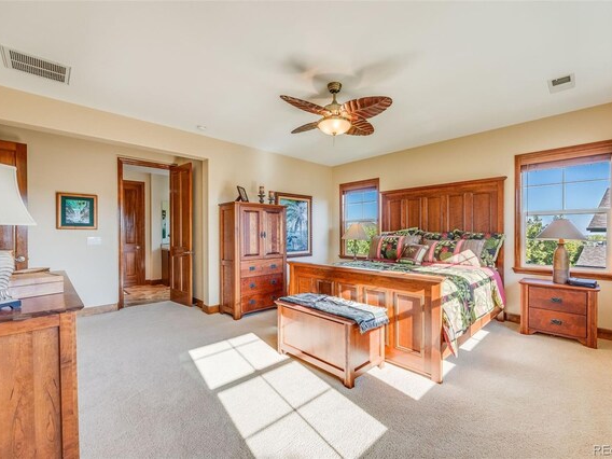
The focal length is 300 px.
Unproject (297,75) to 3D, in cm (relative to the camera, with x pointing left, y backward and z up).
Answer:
(7, -279, 143)

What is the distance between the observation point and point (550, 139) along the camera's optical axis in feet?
12.1

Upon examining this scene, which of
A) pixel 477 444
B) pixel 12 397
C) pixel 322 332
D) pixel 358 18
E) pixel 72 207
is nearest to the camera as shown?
pixel 12 397

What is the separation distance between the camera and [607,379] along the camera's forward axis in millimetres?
2350

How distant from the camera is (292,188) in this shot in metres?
5.83

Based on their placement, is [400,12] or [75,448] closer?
[75,448]

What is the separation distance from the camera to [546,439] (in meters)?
1.72

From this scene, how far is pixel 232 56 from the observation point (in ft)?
8.29

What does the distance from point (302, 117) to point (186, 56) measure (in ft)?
5.26

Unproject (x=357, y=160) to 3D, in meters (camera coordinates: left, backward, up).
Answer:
(-1.06, -6.06, 1.42)

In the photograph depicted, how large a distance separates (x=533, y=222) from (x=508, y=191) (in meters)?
0.53

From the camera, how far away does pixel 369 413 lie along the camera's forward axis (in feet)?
6.60

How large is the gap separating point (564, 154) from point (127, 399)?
17.2 ft

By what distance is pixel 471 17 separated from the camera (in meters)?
2.01

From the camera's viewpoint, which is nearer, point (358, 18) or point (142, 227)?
point (358, 18)

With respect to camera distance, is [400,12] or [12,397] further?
[400,12]

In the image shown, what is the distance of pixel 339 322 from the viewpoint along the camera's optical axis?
2.40 metres

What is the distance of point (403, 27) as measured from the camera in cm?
212

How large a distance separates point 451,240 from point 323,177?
10.3 ft

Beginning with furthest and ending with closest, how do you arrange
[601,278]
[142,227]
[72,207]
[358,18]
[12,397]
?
[142,227]
[72,207]
[601,278]
[358,18]
[12,397]

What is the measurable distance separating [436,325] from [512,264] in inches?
96.3

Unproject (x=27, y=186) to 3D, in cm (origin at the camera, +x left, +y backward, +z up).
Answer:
(368, -411, 56)

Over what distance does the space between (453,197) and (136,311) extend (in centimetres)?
517
